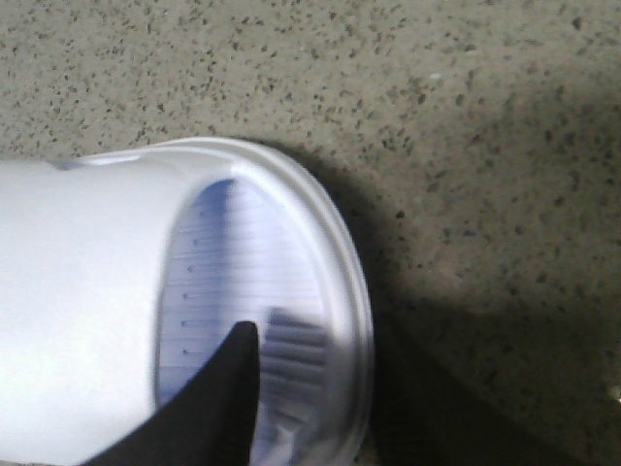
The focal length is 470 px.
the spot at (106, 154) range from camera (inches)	7.0
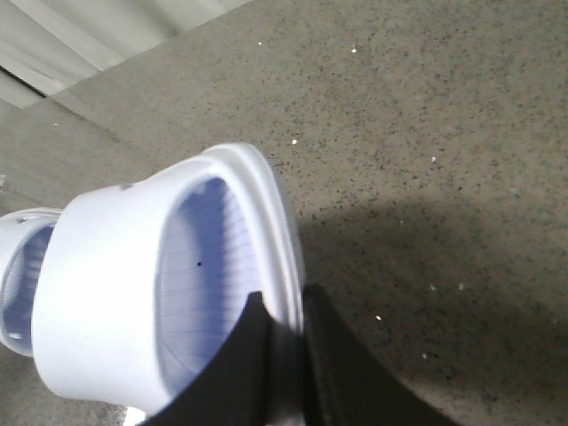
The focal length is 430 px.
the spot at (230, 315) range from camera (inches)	5.7
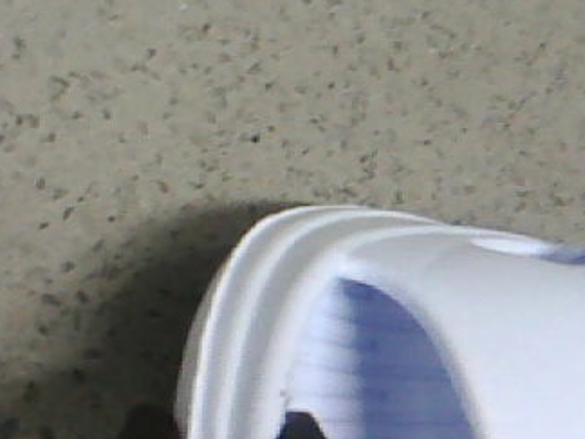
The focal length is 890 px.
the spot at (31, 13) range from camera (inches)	6.1
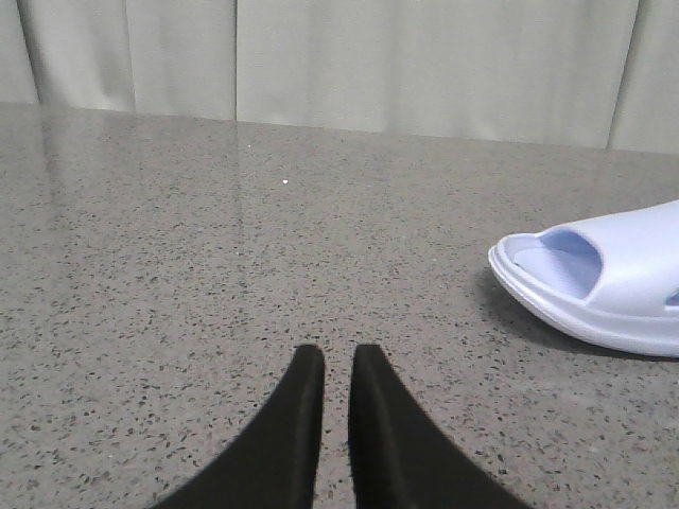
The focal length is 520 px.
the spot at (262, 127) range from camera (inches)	23.8
